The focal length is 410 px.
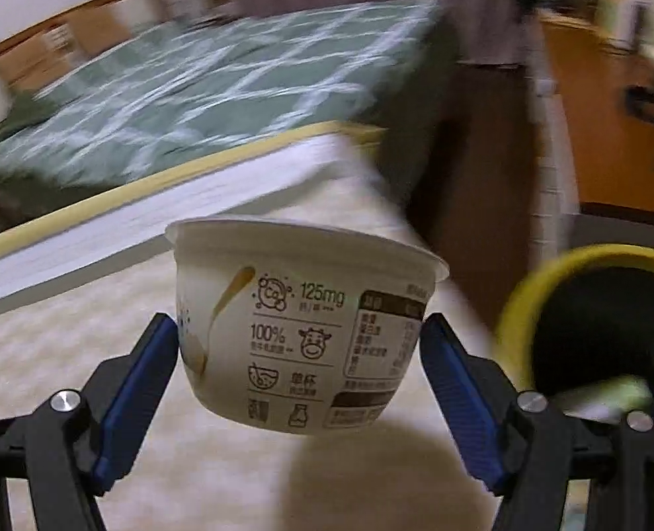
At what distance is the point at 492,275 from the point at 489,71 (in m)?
1.927

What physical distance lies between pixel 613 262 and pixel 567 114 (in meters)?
0.610

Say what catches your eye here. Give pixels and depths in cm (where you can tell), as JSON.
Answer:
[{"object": "patterned table cloth", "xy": [38, 346], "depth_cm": 25.3}, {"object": "white yogurt cup", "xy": [302, 320], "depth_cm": 9.5}, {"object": "yellow-rimmed trash bin", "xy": [633, 366]}]

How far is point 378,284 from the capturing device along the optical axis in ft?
0.324

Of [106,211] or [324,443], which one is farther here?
[106,211]

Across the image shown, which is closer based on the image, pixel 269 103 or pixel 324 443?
pixel 324 443

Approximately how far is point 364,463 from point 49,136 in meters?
1.548

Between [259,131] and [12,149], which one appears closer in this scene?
[259,131]

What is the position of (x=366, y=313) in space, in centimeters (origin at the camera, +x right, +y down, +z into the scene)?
(1.0, 1.2, 9.9)

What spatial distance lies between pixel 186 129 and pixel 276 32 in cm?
102.9

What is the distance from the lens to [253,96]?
102.4 centimetres

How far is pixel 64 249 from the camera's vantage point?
32.5cm

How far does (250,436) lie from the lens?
0.194 m

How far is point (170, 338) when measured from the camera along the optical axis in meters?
0.110

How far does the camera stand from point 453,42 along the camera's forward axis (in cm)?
177.3

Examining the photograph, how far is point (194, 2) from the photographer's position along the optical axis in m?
2.760

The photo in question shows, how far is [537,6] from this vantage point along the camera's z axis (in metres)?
1.549

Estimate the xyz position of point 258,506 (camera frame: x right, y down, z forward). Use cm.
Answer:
(-3.0, 11.5, 16.6)
